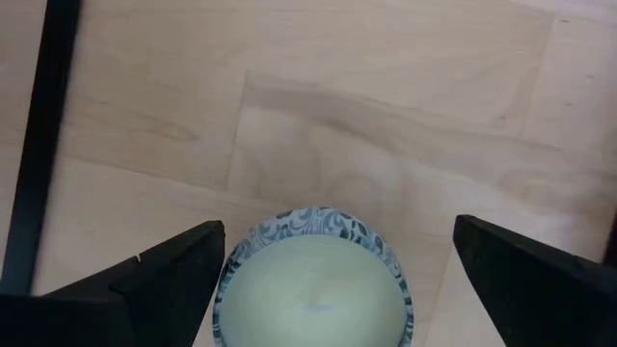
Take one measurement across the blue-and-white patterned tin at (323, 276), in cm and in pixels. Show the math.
Actual size ≈ 5.6 cm
Endpoints: (221, 276), (403, 276)
Apparent size = 403 - 221 = 182 px
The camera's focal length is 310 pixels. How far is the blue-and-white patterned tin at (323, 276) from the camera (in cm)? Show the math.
Distance from the camera = focal length · actual size / apparent size = 310 · 5.6 / 182 = 9.5 cm
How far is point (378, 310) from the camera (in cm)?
9.7
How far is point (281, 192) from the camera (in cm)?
12.6
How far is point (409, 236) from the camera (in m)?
0.127
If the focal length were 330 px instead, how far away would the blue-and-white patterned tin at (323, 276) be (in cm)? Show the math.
Distance from the camera = focal length · actual size / apparent size = 330 · 5.6 / 182 = 10.2 cm
